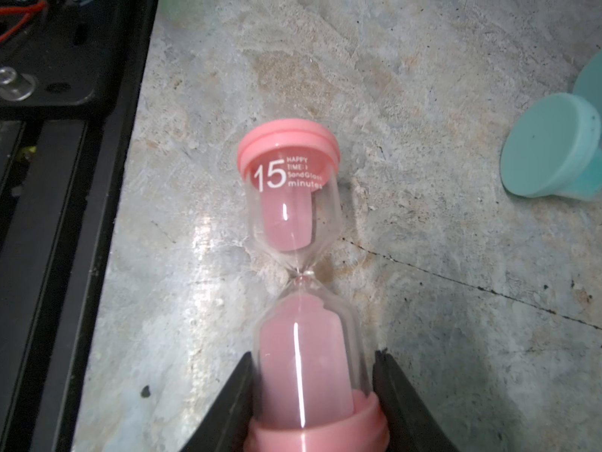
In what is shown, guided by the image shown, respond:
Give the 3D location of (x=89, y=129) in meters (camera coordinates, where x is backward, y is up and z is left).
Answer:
(-0.137, 0.047, 0.109)

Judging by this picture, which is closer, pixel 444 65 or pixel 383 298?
pixel 383 298

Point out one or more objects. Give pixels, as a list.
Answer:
- pink hourglass (290, 219)

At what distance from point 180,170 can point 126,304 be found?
62 mm

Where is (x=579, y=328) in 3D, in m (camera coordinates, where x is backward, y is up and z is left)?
(-0.111, -0.045, -0.130)

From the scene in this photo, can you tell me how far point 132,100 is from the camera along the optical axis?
0.144 m

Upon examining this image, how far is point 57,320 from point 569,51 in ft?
1.098

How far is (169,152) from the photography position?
0.136m

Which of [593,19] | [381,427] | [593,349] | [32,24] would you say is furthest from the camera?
[593,19]

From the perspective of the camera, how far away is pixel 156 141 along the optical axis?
0.137 m

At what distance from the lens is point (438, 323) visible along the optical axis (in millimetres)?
111

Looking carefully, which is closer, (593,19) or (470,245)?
(470,245)

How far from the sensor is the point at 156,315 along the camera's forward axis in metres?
0.111

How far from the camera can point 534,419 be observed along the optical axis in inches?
3.94

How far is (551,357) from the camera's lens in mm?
107

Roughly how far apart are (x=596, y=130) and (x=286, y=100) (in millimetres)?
145

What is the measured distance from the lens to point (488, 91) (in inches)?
6.08

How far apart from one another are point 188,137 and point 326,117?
0.076 meters
